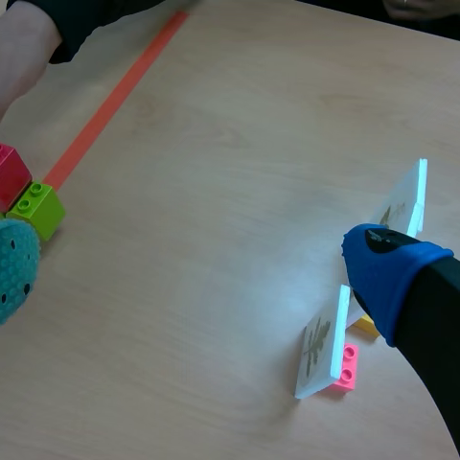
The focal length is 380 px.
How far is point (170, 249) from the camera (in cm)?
33.8
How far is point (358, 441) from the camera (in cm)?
26.8
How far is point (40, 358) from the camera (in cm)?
28.7
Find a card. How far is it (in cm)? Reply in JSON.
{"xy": [326, 331], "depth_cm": 23.2}
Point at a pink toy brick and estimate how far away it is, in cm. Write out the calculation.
Position in the image: (345, 385)
Endpoints: (340, 391), (357, 346)
Apparent span = √((357 − 340)² + (391 − 346)²) = 48 px
Real span ≈ 3.6 cm
Distance = focal length × real span ÷ apparent span = 380 × 3.6 ÷ 48 = 28.5 cm
